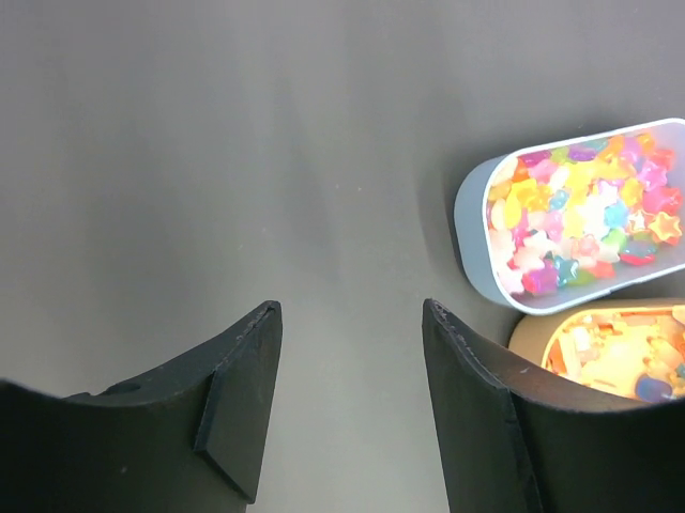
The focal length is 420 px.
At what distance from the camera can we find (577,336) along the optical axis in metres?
0.287

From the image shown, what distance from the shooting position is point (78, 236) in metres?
0.224

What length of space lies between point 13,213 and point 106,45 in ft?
0.335

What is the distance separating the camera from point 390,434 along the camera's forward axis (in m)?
0.278

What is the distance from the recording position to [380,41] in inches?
10.36

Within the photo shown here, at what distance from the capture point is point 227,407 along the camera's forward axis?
8.7cm

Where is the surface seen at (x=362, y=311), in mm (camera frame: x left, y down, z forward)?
(-9, 35, 269)

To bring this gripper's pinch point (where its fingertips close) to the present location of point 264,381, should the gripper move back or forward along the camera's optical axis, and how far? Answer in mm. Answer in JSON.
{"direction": "back", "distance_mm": 29}

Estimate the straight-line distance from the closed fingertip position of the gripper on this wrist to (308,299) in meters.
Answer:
0.113

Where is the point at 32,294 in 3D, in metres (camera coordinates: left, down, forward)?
(0.168, 0.020, 0.220)

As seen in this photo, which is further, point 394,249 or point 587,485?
point 394,249

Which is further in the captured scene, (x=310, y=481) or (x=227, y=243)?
(x=310, y=481)

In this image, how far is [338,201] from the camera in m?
0.261

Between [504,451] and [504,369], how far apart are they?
0.069 ft

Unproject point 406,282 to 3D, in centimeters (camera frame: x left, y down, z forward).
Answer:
(-3.8, 1.7, 27.6)

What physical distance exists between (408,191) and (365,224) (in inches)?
1.43

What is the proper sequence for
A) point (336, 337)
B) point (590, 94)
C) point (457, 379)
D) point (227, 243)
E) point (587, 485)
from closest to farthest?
point (587, 485) → point (457, 379) → point (227, 243) → point (336, 337) → point (590, 94)

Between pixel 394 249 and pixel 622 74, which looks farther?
pixel 622 74

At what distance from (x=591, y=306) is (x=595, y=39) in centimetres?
19.7

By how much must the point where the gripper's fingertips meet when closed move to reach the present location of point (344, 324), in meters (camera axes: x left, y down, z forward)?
(0.003, 0.023, 0.117)

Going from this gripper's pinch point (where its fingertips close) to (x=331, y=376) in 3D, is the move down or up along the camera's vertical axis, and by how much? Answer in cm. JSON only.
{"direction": "down", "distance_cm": 5.7}

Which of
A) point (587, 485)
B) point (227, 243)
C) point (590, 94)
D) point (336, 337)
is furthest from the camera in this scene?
point (590, 94)

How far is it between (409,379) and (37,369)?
0.217 meters

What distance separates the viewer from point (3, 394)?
0.037 meters

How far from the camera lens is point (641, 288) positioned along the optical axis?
1.079ft

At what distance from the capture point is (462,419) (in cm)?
9.4

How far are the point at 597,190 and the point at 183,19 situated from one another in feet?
0.961
